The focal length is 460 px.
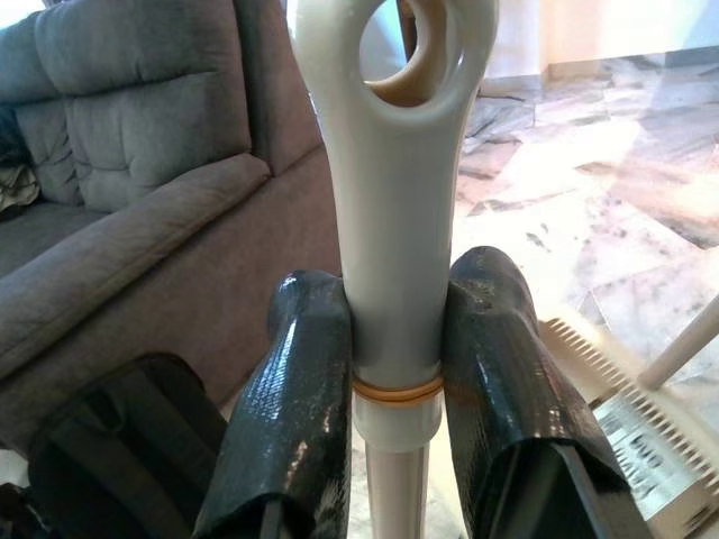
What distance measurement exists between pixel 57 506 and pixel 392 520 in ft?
2.654

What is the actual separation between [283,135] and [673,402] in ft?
2.858

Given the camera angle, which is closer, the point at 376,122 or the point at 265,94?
the point at 376,122

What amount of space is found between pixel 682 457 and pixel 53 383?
0.858 m

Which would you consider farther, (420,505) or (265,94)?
(265,94)

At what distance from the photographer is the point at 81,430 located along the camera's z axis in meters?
0.729

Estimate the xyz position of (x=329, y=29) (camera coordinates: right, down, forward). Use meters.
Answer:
(-0.004, -0.029, 0.056)

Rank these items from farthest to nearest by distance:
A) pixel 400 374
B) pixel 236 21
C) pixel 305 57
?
pixel 236 21 → pixel 400 374 → pixel 305 57

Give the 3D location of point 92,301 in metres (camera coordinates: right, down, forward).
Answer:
(-0.464, 0.057, 0.782)

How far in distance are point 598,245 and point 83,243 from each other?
1234 mm

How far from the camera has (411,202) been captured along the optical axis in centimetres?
7.4

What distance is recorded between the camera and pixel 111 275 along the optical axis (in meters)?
0.795

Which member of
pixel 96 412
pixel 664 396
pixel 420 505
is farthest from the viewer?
pixel 96 412

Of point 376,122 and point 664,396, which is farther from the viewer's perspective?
point 664,396

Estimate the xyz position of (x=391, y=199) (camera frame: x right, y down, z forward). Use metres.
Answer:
(0.004, -0.011, 0.072)

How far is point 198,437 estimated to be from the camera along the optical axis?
82.0 cm

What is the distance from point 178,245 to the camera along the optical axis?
2.802 feet

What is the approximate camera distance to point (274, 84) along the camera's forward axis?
0.989 metres

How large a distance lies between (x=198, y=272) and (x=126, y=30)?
0.500 meters

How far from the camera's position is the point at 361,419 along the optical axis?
0.106 metres

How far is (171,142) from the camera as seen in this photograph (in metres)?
0.946

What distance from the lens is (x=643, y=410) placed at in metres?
0.417
